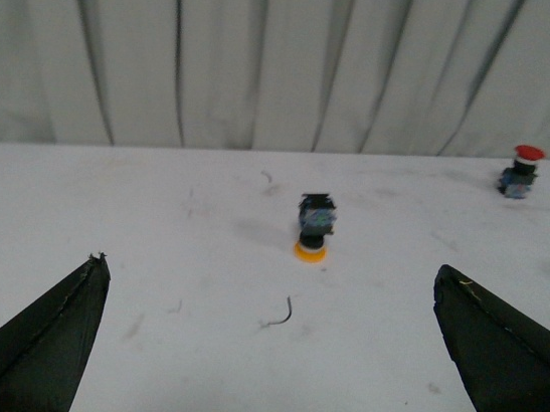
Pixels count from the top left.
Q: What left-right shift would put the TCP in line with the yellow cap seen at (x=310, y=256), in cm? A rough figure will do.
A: My estimate is 9 centimeters right.
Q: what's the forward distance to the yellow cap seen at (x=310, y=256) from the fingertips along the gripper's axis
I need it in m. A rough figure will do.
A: Estimated 0.28 meters.
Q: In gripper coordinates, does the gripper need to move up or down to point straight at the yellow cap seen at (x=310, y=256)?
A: It's down.
